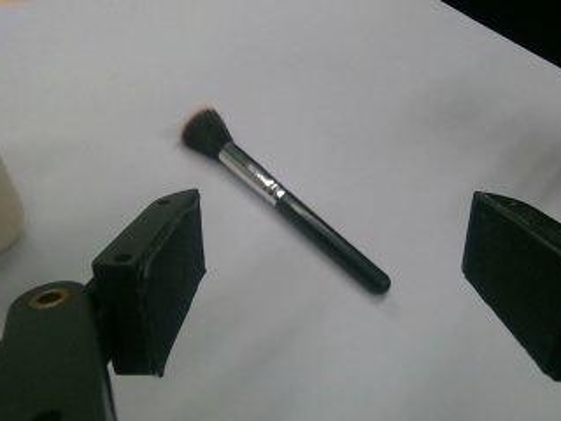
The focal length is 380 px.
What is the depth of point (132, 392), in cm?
14.9
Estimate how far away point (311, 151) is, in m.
0.259
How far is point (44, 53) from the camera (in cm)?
26.1
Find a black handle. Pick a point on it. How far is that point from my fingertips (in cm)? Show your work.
Where the fingertips would meet: pixel (330, 217), depth ≈ 11.2 cm
Black handle: pixel (300, 214), depth ≈ 20.9 cm
Forward = object depth - fingertip depth = 20.9 - 11.2 = 9.7 cm
Right of the fingertips ≈ -0.8 cm
Down from the fingertips ≈ 0.0 cm
Total distance = sqrt(forward^2 + right^2 + down^2) = sqrt(9.7^2 + (-0.8)^2 + 0.0^2) = 9.7 cm
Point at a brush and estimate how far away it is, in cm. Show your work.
Position in the image: (207, 137)
Edges: (191, 118), (372, 292)
Size in pixels = sqrt((372 - 191)^2 + (292 - 118)^2) = 251 px
True size ≈ 14.4 cm
Depth = focal length * true size / size in pixels = 380 * 14.4 / 251 = 21.8 cm
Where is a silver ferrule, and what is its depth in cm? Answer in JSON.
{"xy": [237, 162], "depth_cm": 22.2}
